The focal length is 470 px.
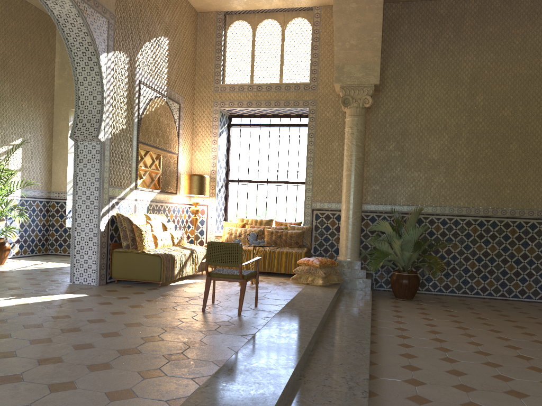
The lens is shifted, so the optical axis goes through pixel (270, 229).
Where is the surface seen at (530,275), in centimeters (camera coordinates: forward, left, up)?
(1283, -711, -128)

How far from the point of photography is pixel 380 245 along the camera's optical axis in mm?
12334

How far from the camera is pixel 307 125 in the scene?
49.3 feet

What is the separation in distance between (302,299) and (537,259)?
24.2 ft

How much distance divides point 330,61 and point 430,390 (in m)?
10.7

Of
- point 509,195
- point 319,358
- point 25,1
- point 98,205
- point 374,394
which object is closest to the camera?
point 374,394

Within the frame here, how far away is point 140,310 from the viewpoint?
785 cm

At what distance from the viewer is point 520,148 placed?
1282 cm

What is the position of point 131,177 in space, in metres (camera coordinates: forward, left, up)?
(11.25, 3.36, 1.25)

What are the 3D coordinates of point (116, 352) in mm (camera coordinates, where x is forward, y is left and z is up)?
(5506, 1819, -1449)

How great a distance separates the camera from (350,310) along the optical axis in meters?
9.67

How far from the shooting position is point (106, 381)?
458 cm

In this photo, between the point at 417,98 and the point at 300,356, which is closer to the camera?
the point at 300,356

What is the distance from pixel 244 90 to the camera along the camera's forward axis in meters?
14.5

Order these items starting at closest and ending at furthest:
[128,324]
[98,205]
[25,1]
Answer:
[128,324], [98,205], [25,1]

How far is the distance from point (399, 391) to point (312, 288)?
557 cm

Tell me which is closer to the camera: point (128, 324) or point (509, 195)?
point (128, 324)

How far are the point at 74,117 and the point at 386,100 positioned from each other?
844cm

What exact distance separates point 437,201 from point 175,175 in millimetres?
7612

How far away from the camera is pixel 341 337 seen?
7.44m

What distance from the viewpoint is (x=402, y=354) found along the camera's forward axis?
726cm

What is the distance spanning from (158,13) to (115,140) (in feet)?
13.3

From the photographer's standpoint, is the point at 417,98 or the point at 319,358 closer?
the point at 319,358
